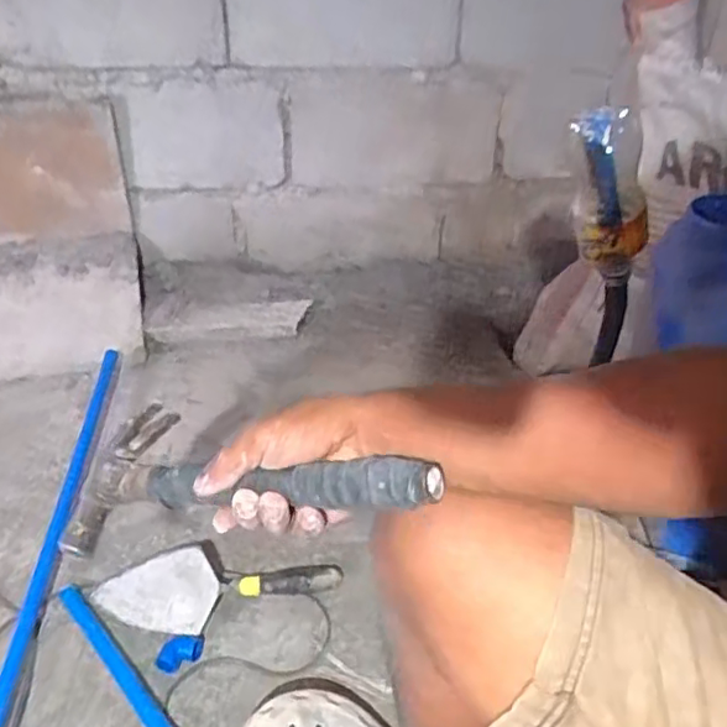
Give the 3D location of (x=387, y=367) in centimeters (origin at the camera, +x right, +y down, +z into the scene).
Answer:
(4.5, 0.8, 131.3)

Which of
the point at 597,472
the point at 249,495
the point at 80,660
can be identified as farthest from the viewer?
the point at 80,660

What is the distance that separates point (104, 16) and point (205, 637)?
3.251 ft

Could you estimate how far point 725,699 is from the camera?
38.8 cm

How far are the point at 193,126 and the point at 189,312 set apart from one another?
0.34 metres

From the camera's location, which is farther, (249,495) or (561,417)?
(249,495)

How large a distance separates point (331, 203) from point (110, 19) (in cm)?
49.8

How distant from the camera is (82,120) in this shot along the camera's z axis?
1.22m

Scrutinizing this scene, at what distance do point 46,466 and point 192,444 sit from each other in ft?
0.71

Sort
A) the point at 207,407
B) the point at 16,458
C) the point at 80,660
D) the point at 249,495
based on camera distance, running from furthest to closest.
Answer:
the point at 207,407 → the point at 16,458 → the point at 80,660 → the point at 249,495

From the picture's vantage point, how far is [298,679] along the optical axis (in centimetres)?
80.8

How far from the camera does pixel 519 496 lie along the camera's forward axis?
42.1 cm

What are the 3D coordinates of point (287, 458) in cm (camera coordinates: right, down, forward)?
(-4.7, 5.8, 43.2)

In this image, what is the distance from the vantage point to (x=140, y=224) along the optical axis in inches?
54.02

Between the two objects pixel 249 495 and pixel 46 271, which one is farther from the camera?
pixel 46 271

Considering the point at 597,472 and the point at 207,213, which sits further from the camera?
the point at 207,213

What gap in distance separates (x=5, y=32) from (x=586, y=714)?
1.29 metres

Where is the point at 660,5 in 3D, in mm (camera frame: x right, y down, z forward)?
(544, -655, 1280)

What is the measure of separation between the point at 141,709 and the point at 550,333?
2.795 feet

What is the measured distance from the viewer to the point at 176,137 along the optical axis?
1.29 meters

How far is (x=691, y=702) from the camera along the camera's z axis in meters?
0.38

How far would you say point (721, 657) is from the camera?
405 mm

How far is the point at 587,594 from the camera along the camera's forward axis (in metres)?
0.40
